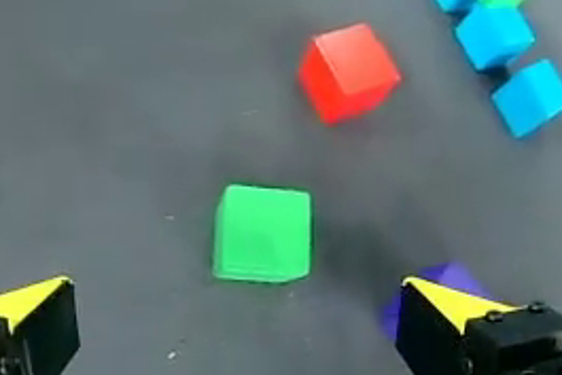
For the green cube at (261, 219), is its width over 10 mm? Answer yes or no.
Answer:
yes
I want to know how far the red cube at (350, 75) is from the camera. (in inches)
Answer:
7.0
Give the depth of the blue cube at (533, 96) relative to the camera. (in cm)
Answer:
20.0
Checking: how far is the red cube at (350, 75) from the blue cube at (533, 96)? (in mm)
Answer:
108
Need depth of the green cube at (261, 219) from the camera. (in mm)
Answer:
146
